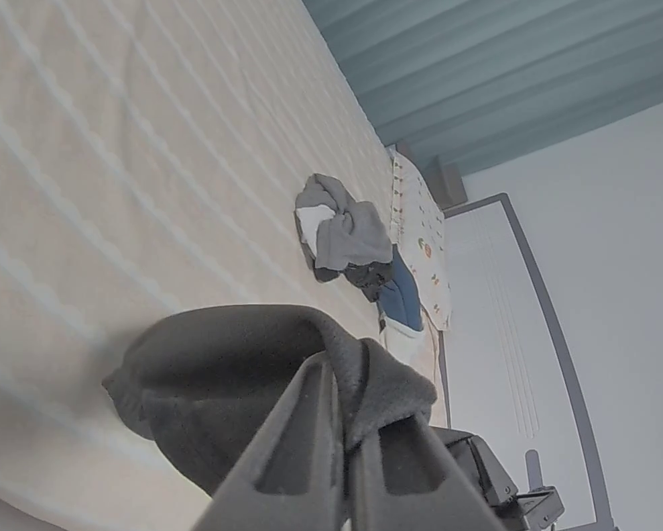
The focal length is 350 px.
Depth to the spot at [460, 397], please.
around 1.1 meters

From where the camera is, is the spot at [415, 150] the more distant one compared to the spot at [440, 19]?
yes

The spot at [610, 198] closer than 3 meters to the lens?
yes

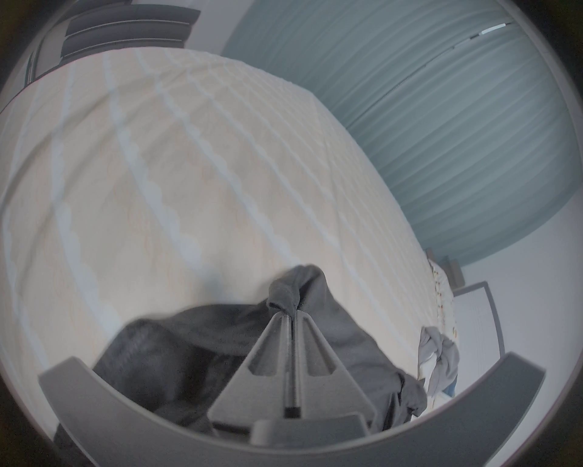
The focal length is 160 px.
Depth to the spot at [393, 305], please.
around 0.3 meters

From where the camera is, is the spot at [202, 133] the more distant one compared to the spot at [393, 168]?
no

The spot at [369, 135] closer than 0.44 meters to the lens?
no

